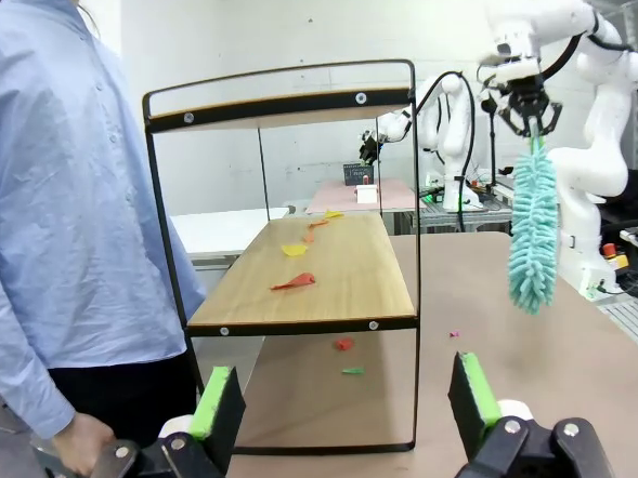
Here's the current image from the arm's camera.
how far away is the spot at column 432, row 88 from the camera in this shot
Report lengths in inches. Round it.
73 inches
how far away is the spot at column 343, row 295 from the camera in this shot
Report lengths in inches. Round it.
14 inches
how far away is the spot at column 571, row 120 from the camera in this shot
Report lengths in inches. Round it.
129 inches
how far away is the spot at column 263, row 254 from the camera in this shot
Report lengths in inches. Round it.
20 inches
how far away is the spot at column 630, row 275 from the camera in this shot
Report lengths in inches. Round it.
37 inches
